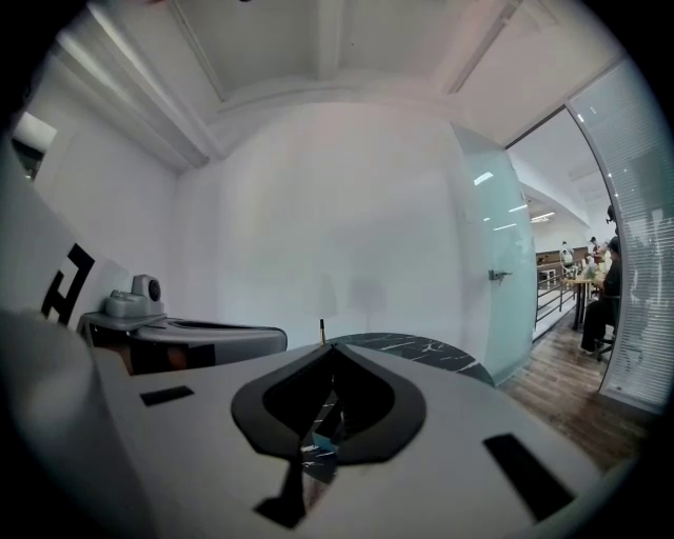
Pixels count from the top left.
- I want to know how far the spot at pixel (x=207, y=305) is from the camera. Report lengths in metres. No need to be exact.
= 0.90
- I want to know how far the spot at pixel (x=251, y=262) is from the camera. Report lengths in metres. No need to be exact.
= 0.91
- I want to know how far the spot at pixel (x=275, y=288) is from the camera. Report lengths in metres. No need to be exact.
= 0.91
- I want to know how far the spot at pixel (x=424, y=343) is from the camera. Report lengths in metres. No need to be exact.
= 0.68
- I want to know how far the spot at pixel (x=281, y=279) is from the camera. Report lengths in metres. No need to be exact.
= 0.91
